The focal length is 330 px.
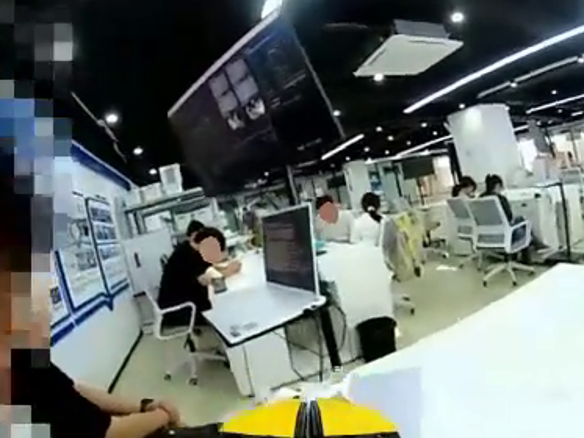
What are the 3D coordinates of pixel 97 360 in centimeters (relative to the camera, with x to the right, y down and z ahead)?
(-171.7, 118.3, 231.2)

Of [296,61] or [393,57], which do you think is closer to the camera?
[296,61]

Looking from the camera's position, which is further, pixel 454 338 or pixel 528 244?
pixel 528 244

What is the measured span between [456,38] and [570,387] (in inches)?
143.62

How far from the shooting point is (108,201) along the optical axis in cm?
386.4

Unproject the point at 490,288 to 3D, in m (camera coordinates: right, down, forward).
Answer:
(1.905, 0.632, 2.690)

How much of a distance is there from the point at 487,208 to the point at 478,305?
908 mm

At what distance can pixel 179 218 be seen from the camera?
15.207 feet

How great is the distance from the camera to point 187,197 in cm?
462.7

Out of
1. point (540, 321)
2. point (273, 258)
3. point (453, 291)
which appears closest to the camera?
point (540, 321)

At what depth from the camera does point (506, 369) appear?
47.5 cm

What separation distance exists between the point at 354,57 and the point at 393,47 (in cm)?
62.7

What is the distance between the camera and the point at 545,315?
0.61 metres

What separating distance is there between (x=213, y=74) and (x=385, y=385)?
0.86 m

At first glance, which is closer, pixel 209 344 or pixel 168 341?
pixel 209 344

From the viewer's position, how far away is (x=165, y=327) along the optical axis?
2.27 m

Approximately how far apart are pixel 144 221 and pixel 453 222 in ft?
14.36

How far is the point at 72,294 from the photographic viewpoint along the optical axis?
2.24 m

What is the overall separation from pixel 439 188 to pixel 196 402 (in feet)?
14.85

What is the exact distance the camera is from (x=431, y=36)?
104.17 inches

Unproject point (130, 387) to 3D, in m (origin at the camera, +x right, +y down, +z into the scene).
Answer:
(-1.432, 1.423, 2.343)

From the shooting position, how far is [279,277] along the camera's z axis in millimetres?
997

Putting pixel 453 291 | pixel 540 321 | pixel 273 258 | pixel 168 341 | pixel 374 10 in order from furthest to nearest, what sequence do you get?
pixel 168 341 → pixel 453 291 → pixel 374 10 → pixel 273 258 → pixel 540 321
